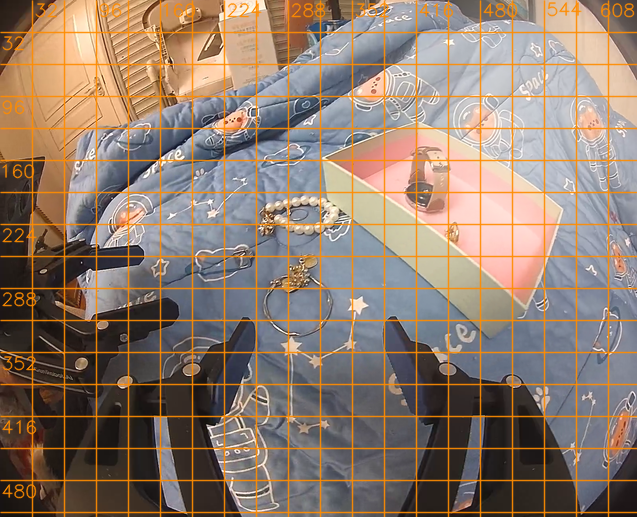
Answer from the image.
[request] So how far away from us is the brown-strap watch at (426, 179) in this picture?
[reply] 253 millimeters.
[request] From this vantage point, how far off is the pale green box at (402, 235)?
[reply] 174 millimeters.
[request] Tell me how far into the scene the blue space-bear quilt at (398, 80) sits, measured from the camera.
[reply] 232 millimeters.
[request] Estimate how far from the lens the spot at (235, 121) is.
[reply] 290 millimeters.
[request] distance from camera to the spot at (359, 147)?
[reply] 223 millimeters.
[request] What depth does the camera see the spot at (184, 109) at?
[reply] 274 millimeters.
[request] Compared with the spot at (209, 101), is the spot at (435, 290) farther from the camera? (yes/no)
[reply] No.
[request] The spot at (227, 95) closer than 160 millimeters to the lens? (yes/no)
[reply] No.
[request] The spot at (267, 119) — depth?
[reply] 297 millimeters.
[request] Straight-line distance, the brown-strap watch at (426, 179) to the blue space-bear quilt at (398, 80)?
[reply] 132 millimeters.
